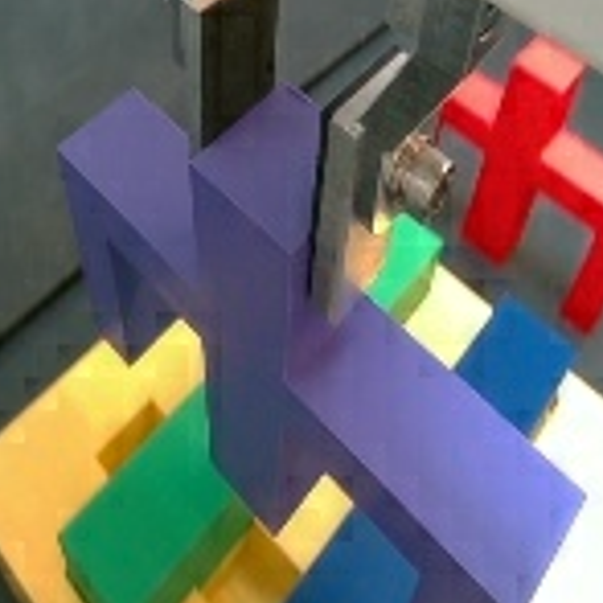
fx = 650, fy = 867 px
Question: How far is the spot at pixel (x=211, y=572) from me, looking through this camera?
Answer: 25.3 centimetres.

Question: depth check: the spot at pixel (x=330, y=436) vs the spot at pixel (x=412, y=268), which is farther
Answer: The spot at pixel (x=412, y=268).

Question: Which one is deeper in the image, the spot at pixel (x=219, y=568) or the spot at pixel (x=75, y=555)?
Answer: The spot at pixel (x=219, y=568).

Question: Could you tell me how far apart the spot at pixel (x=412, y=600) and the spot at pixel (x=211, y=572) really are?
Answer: 11.2 centimetres.

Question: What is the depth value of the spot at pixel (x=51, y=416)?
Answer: 27.3 centimetres.

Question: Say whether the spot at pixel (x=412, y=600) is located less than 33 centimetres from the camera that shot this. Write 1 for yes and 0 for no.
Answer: 1

